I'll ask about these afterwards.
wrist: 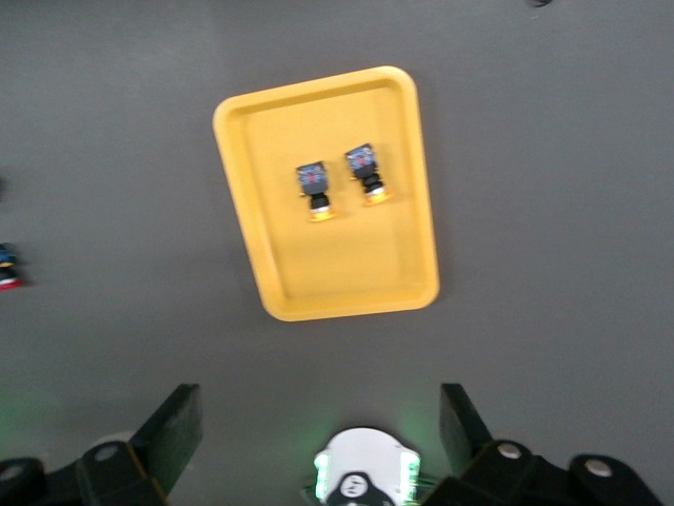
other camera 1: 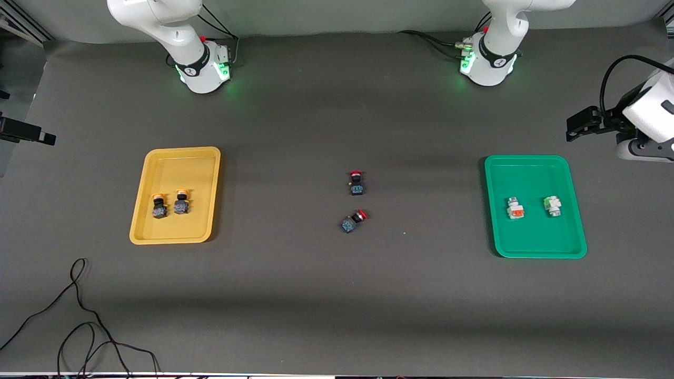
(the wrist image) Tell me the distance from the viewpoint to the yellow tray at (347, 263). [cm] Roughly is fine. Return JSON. {"estimate_cm": 62}
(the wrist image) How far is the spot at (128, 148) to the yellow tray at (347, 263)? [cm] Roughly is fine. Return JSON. {"estimate_cm": 37}
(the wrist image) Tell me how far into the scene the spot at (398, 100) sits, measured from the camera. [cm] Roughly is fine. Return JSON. {"estimate_cm": 52}
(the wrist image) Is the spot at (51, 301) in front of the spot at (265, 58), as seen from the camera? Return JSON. {"estimate": false}
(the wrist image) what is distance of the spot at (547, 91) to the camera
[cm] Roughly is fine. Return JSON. {"estimate_cm": 50}
